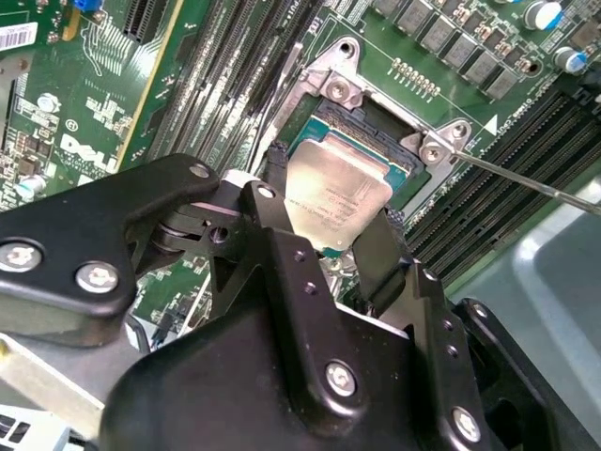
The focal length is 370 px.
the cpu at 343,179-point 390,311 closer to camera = Point 390,311.
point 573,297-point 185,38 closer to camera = Point 185,38.
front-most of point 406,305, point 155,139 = Point 406,305.
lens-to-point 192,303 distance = 22 centimeters.
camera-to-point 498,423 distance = 9 centimeters.
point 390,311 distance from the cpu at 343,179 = 5 centimeters.
